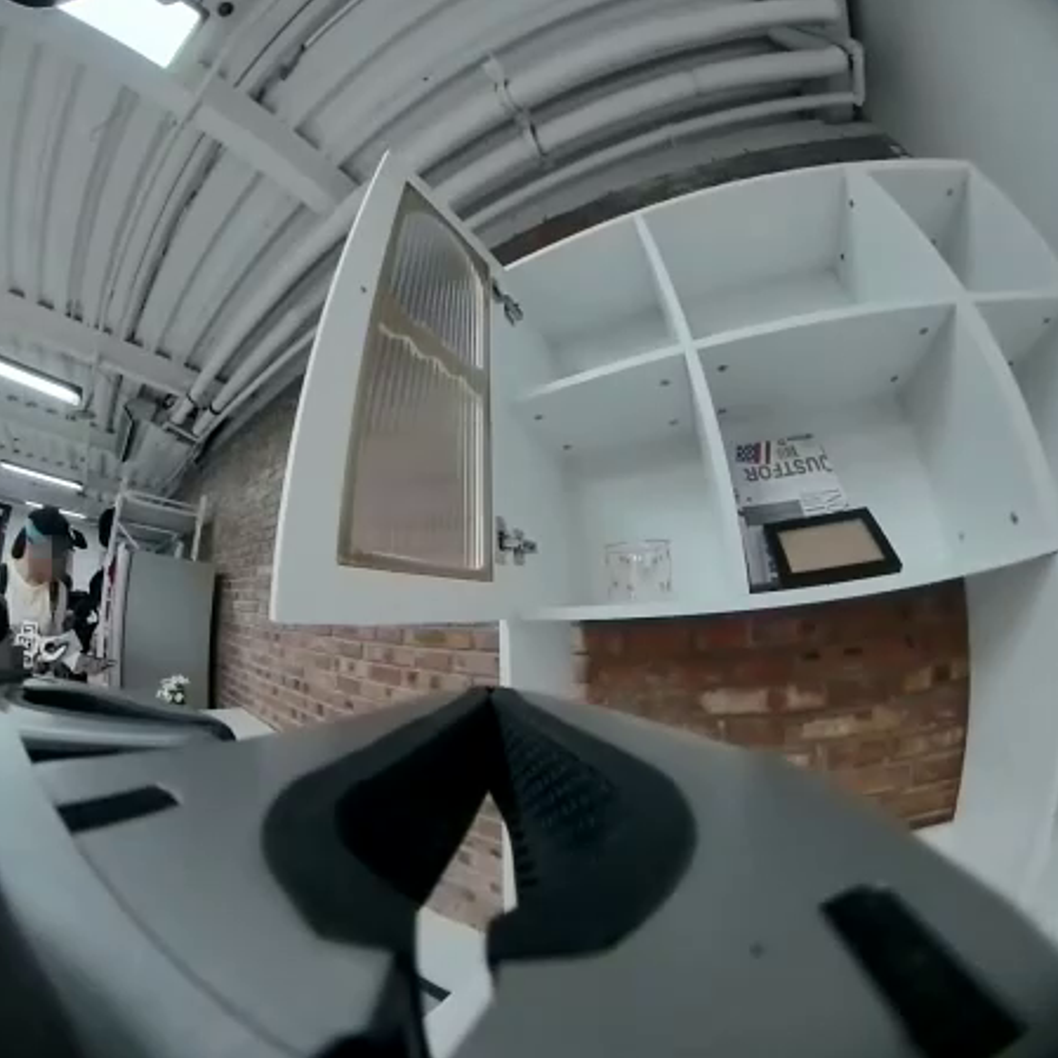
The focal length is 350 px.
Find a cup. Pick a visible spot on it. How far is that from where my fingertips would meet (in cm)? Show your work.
Where the fingertips would meet: at (466, 679), depth: about 10.7 cm
Cup: at (639, 569), depth: about 60.5 cm
Forward = object depth - fingertip depth = 60.5 - 10.7 = 49.8 cm
Right of the fingertips: about 27.8 cm
Down from the fingertips: about 4.9 cm
Straight-line distance = sqrt(forward^2 + right^2 + down^2) = sqrt(49.8^2 + 27.8^2 + 4.9^2) = 57.2 cm
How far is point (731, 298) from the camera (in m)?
0.584
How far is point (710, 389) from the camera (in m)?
0.470
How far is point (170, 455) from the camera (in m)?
2.677
